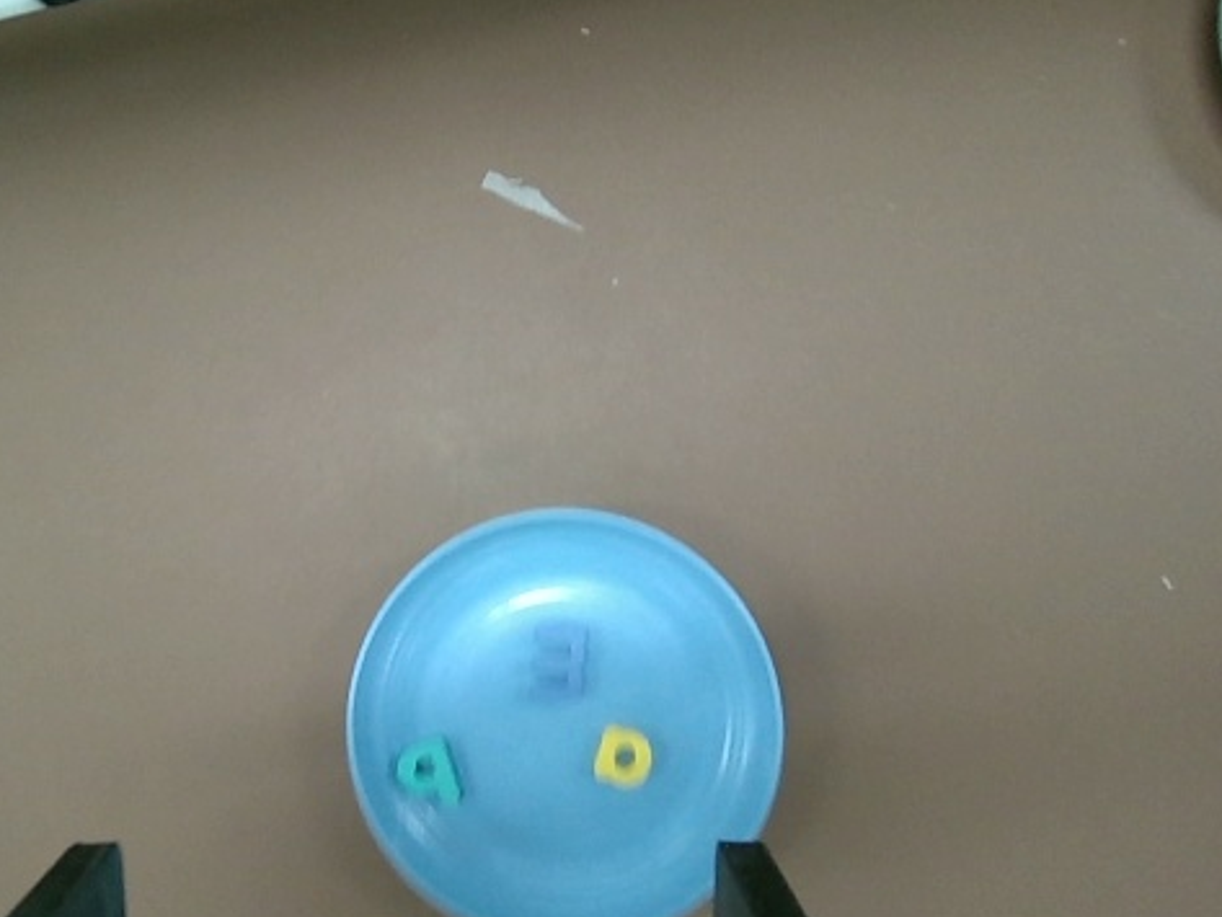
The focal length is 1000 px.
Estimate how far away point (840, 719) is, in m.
0.472
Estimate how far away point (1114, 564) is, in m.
0.469
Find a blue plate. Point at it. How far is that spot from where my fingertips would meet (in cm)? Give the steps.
Where the fingertips would meet: at (423, 865), depth ≈ 16.4 cm
Blue plate: at (567, 714), depth ≈ 47.2 cm
Forward = object depth − fingertip depth = 47.2 − 16.4 = 30.8 cm
Right of the fingertips ≈ 4.8 cm
Down from the fingertips ≈ 4.5 cm
Straight-line distance = √(forward² + right² + down²) = √(30.8² + 4.8² + 4.5²) = 31.5 cm
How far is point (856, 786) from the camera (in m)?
0.471
